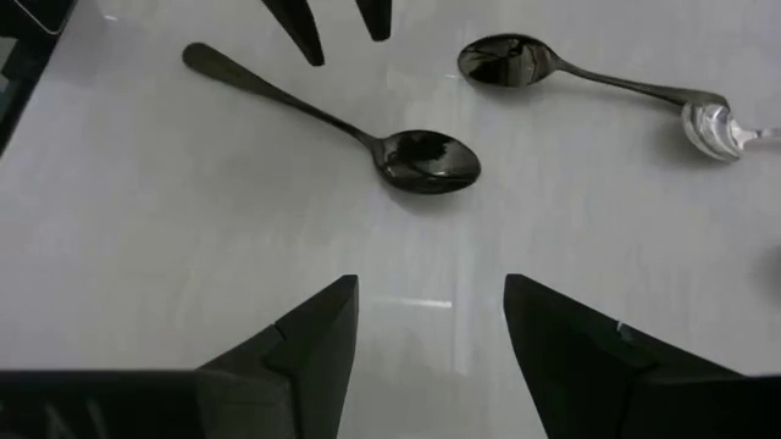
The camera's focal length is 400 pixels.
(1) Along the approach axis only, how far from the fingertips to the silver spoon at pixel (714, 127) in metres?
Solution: 0.127m
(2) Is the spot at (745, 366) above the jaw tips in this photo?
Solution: No
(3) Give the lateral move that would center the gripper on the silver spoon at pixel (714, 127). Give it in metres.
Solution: Right 0.167m
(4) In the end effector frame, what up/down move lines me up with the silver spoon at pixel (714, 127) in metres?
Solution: Up 0.028m
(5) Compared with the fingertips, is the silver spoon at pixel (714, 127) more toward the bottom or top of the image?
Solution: Top
